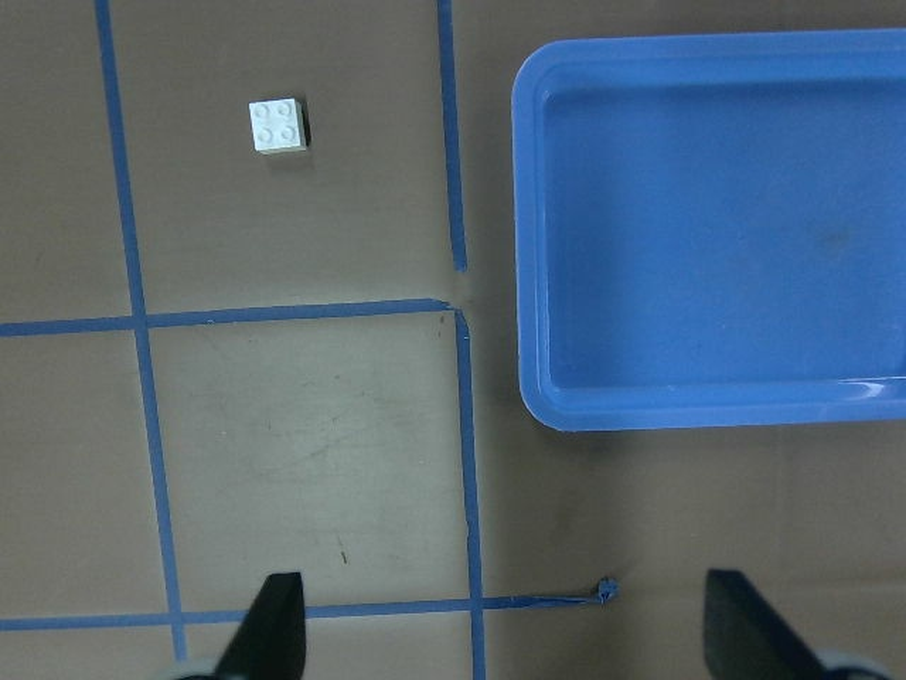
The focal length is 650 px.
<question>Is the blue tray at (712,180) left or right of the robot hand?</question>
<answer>right</answer>
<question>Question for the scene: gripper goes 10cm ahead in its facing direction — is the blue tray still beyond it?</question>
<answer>yes</answer>
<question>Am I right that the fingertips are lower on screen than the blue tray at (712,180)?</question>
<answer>yes</answer>
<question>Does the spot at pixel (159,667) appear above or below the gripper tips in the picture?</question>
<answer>below</answer>
